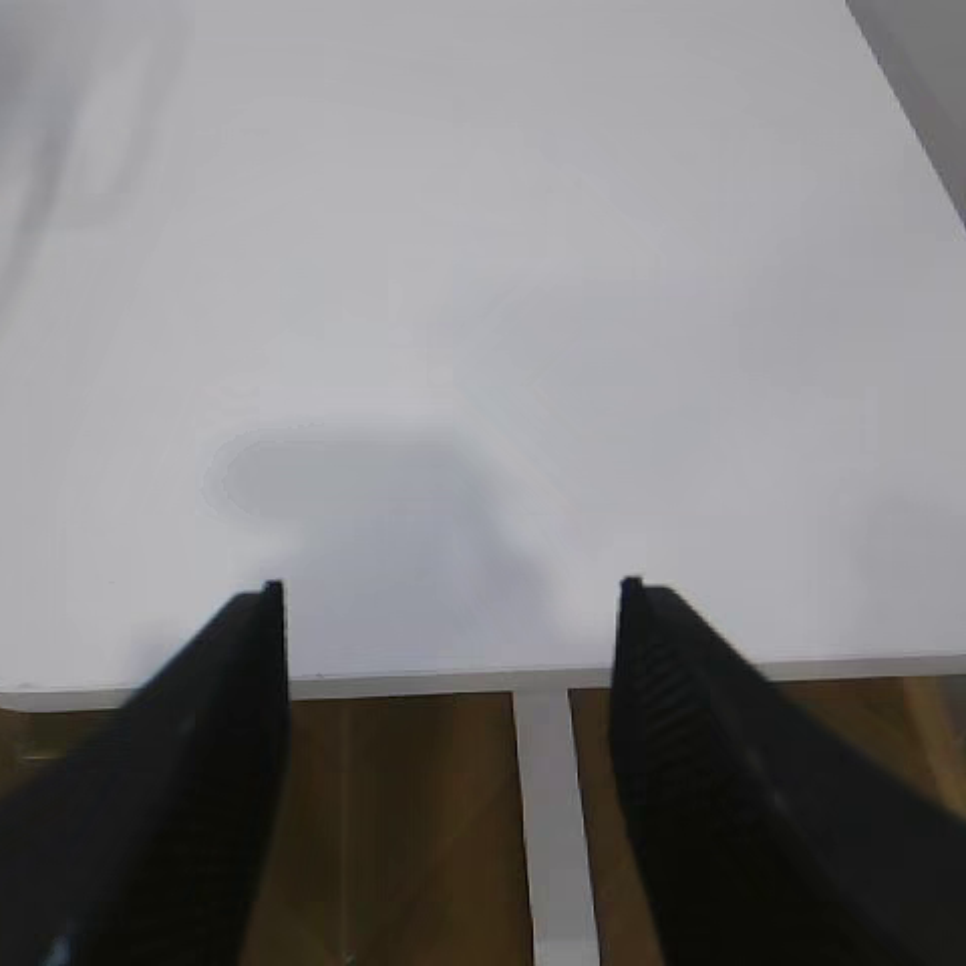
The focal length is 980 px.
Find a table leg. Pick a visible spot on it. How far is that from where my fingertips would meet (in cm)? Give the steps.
Where the fingertips would meet: at (447, 653), depth ~ 12.1 cm
Table leg: at (562, 906), depth ~ 104.2 cm
Forward = object depth - fingertip depth = 104.2 - 12.1 = 92.1 cm
Right of the fingertips ~ 11.1 cm
Down from the fingertips ~ 45.7 cm
Straight-line distance = sqrt(forward**2 + right**2 + down**2) = sqrt(92.1**2 + 11.1**2 + 45.7**2) = 103.4 cm
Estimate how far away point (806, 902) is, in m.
0.065
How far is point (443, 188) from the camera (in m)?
0.464
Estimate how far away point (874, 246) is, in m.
0.453
